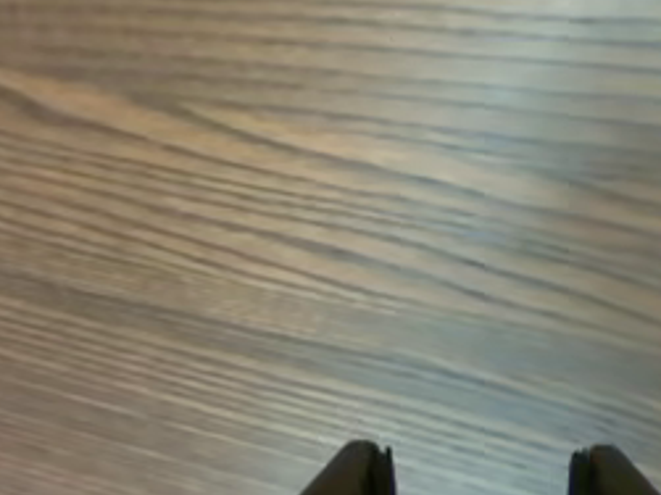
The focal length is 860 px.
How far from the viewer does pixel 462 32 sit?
10.44 inches

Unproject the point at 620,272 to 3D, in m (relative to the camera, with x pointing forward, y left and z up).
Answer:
(0.264, -0.093, -0.008)

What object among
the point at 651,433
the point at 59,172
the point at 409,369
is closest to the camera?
the point at 651,433

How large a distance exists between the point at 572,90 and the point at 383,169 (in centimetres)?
6.7

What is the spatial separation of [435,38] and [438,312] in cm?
9.0

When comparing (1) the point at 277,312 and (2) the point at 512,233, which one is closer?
(2) the point at 512,233

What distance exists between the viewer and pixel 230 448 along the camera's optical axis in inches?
12.65

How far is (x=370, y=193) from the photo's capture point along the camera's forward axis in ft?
0.937

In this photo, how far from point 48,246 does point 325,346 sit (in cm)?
10.8

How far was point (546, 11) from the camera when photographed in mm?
255

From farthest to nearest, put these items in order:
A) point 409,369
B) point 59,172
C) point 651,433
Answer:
point 59,172
point 409,369
point 651,433

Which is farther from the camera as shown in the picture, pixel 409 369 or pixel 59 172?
pixel 59 172

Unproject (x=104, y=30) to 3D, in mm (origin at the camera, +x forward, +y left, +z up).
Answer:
(305, 76, 75)

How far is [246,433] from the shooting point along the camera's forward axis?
318mm

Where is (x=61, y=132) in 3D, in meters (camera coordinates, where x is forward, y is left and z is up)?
(0.318, 0.092, 0.041)

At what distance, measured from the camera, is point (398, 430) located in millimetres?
299

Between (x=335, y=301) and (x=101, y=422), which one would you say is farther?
(x=101, y=422)

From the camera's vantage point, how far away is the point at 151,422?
33.0 cm

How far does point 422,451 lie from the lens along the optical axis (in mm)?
298

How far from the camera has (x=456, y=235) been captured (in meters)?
0.279

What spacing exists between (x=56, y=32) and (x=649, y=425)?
0.242 m

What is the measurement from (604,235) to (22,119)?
8.16 inches

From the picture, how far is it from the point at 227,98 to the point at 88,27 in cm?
5.6
